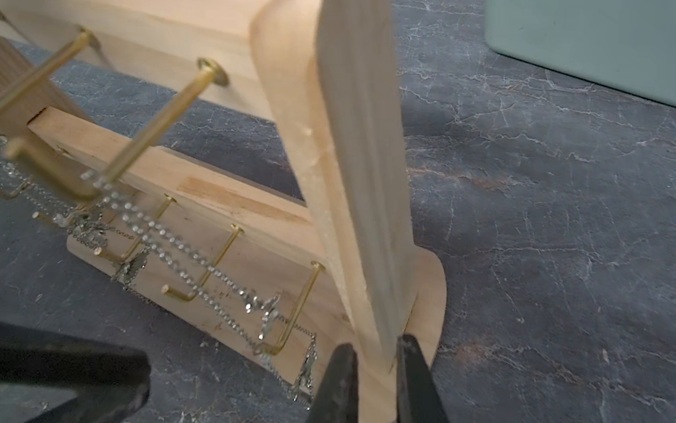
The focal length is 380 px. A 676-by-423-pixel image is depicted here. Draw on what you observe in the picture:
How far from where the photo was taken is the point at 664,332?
18.7 cm

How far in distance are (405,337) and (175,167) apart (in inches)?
5.22

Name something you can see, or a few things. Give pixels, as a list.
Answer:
- silver necklace (166, 242)

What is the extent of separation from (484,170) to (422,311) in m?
0.103

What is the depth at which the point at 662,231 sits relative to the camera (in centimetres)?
20.8

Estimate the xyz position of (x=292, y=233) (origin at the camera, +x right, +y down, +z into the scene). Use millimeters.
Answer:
(-17, 7, 154)

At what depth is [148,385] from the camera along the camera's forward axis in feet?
0.375

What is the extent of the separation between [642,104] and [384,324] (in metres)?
0.253

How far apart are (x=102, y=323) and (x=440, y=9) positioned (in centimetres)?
35.4

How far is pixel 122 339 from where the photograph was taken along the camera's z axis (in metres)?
0.249

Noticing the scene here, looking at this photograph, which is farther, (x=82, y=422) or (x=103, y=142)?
(x=103, y=142)

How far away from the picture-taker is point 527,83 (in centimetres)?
27.8

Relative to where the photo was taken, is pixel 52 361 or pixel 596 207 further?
pixel 596 207

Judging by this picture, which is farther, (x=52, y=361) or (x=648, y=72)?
(x=648, y=72)

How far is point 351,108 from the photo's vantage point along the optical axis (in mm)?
66

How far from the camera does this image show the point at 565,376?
18.9 centimetres

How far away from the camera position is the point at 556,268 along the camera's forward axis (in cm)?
21.3

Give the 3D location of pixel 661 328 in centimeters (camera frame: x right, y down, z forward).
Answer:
(16.5, 5.5, 18.8)
